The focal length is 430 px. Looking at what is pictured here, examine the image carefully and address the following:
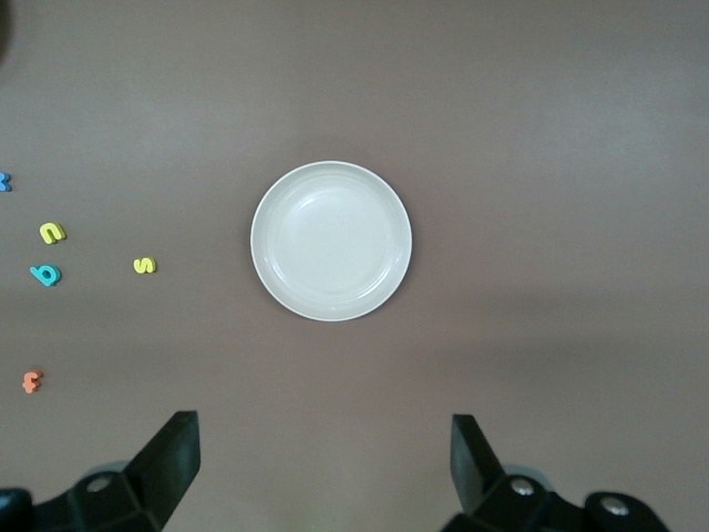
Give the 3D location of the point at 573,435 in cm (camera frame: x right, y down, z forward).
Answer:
(30.2, 23.4, 59.4)

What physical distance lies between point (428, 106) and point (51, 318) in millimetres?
565

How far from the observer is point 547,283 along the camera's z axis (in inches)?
21.96

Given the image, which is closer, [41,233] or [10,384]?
[41,233]

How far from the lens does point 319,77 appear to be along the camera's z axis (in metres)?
0.52

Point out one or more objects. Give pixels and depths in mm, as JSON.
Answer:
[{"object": "beige plate", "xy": [330, 241], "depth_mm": 544}]

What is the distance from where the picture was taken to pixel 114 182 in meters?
0.54

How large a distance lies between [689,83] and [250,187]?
55.2cm

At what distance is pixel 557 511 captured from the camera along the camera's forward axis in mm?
101

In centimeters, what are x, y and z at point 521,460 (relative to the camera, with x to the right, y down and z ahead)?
(23.1, 27.2, 60.1)

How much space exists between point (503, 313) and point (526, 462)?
22.4cm

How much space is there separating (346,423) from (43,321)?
17.00 inches

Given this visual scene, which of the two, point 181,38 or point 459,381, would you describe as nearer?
point 181,38

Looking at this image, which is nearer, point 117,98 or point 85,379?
point 117,98

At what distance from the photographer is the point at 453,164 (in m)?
0.53

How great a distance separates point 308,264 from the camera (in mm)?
549

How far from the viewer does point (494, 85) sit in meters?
0.52

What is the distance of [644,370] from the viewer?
1.894 feet
